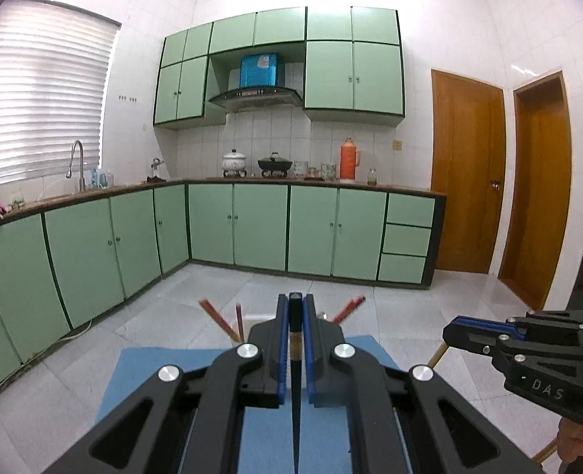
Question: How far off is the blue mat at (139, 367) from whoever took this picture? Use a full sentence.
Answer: The blue mat at (139, 367) has a depth from the camera of 0.393 metres.

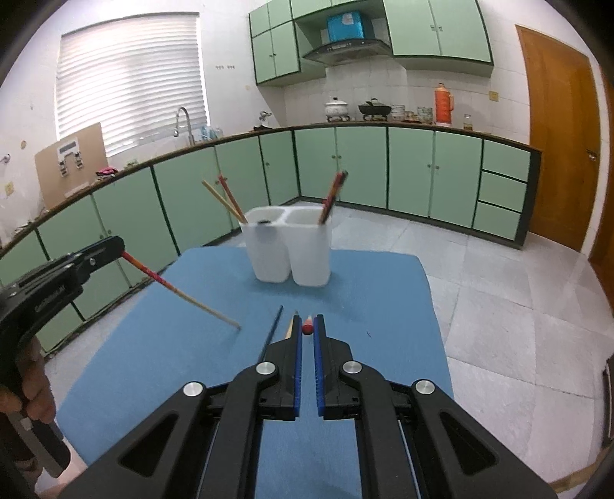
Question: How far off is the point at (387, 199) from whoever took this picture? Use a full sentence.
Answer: The point at (387, 199) has a depth from the camera of 1.837 metres.

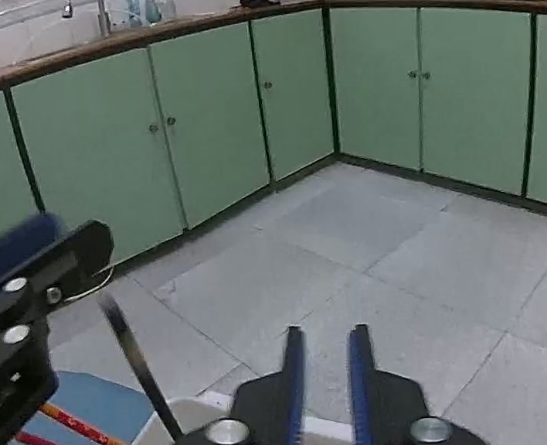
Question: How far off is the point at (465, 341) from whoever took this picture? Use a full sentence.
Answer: The point at (465, 341) has a depth from the camera of 1.132 metres.

